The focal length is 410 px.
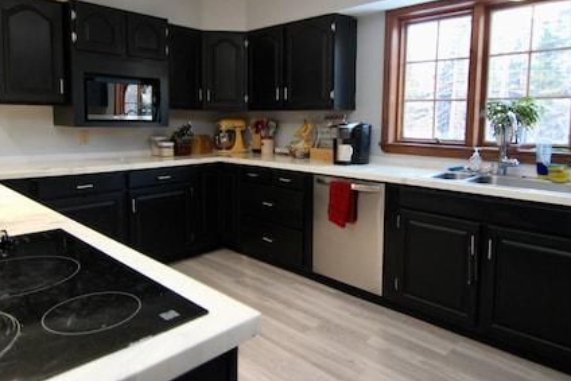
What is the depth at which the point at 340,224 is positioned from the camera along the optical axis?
2.91m

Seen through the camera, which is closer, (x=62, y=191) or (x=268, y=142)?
(x=62, y=191)

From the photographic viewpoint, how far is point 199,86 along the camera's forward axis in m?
3.88

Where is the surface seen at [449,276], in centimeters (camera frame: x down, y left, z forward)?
(50, -97, 248)

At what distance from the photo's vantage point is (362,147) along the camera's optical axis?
3191mm

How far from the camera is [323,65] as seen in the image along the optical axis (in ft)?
10.8

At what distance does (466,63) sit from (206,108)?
2.32m

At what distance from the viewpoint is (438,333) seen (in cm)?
252

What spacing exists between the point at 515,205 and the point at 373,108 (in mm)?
1513

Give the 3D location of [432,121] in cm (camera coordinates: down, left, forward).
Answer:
(-54, -115, 317)

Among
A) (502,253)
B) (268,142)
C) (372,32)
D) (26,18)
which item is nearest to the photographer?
(502,253)

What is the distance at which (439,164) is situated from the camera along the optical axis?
3.05 m

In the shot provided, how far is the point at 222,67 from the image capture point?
3907mm

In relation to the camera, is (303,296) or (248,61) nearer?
(303,296)

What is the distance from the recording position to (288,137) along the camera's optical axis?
13.4 ft

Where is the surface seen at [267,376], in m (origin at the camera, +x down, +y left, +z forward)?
(0.90, 0.09, 2.10)

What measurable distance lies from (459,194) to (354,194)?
27.8 inches

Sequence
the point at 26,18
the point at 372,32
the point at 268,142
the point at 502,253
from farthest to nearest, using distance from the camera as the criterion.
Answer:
the point at 268,142 → the point at 372,32 → the point at 26,18 → the point at 502,253

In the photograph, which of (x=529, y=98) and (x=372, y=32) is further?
(x=372, y=32)

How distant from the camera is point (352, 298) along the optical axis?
298 centimetres

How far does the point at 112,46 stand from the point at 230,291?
6.91ft

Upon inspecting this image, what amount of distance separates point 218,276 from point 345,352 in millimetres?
1306

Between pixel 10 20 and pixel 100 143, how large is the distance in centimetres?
117
